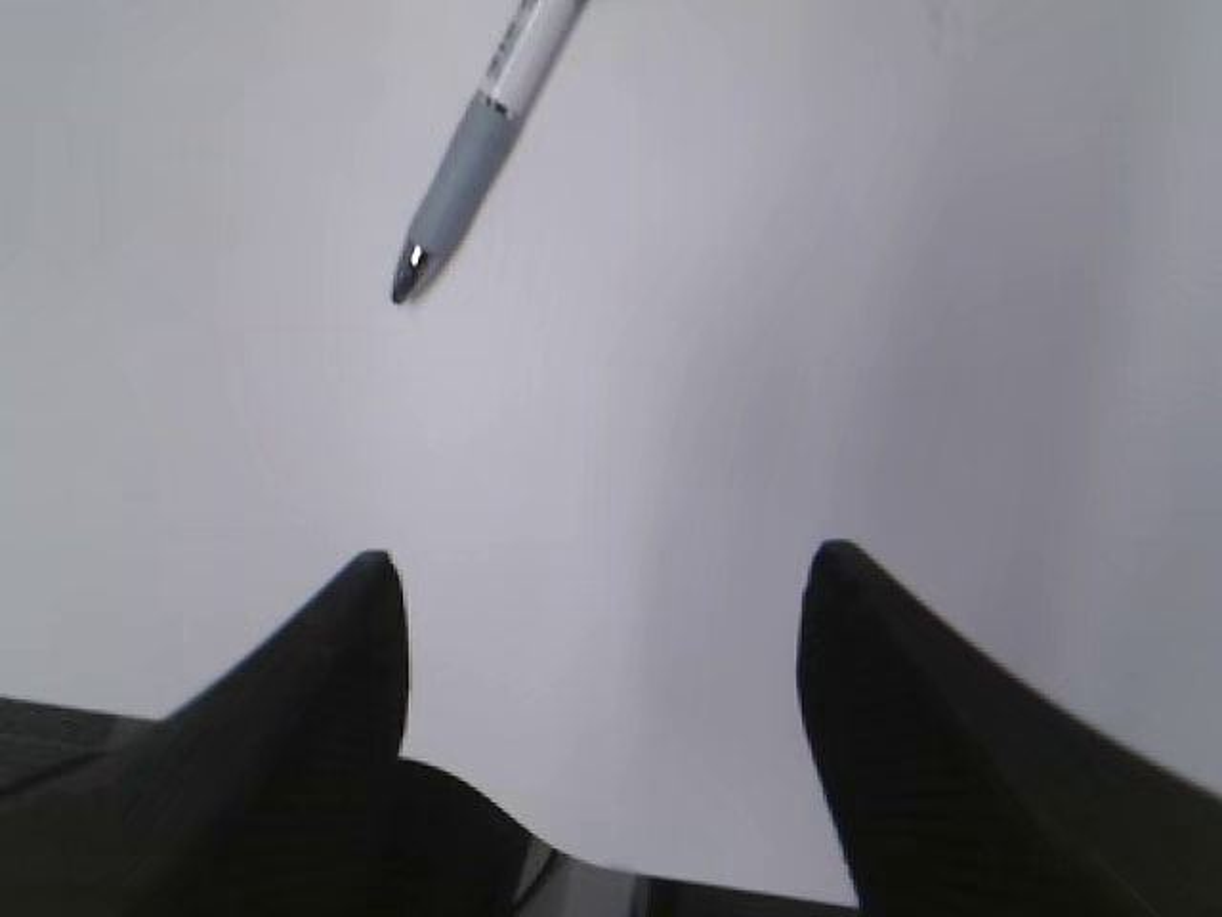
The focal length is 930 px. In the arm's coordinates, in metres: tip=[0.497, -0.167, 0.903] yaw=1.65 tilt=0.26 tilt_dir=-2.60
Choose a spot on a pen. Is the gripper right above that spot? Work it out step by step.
Pen: pixel (485, 134)
Going straight down, the gripper lands at: (654, 430)
Error right in the image: about -0.039 m
Error up in the image: about 0.073 m
Image right, in the arm's axes = (cos(yaw), sin(yaw)) = (cos(1.65), sin(1.65)) = (-0.079, 0.997)
Image up, in the arm's axes = (-sin(yaw), cos(yaw)) = (-0.997, -0.079)
Move = error right * image right + error up * image up = -0.039 * (-0.079, 0.997) + 0.073 * (-0.997, -0.079) = (-0.070, -0.045) m
New position = tip + move = (0.497, -0.167) + (-0.070, -0.045) = (0.427, -0.212) m
Distance to move = sqrt((-0.070)^2 + (-0.045)^2) = 0.083 m
Lined up (within 0.02 m)? 0.083 >= 0.02, so no
